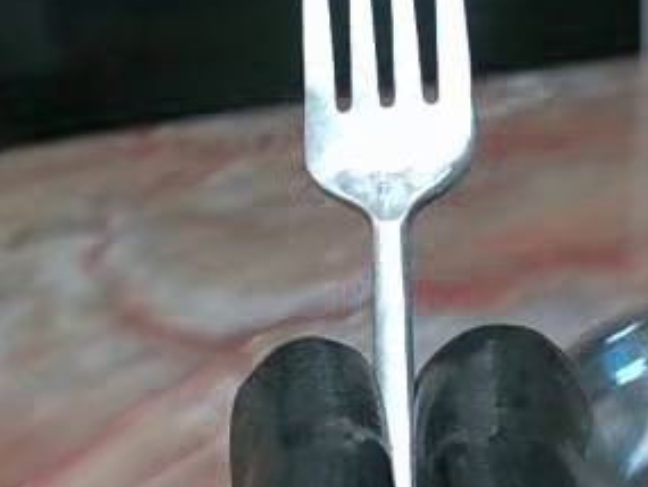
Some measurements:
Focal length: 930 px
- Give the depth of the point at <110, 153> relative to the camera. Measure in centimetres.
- 87.2 cm, roughly.
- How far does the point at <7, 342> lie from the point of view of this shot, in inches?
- 19.7 in or so.
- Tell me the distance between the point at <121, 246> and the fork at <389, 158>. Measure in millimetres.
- I get 521 mm.
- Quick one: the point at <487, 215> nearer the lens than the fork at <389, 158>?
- Nope.
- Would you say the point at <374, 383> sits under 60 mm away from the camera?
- Nope.
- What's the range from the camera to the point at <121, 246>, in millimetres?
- 623 mm.
